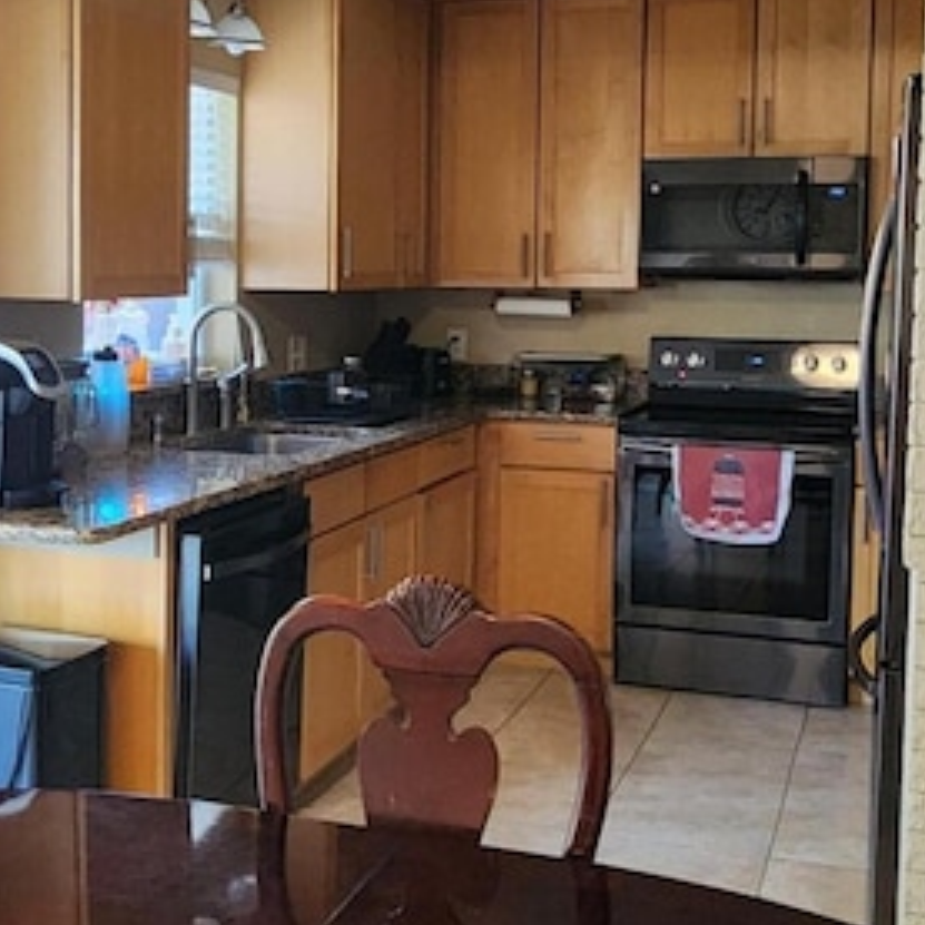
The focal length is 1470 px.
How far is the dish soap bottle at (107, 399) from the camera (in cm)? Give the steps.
Edges: (107, 344), (115, 453)
Real size ≈ 27.7 cm
Size in the image = √((115 - 107)² + (453 - 344)²) = 109 px
Depth = focal length · real size / size in the image = 1470 · 27.7 / 109 = 373.6 cm
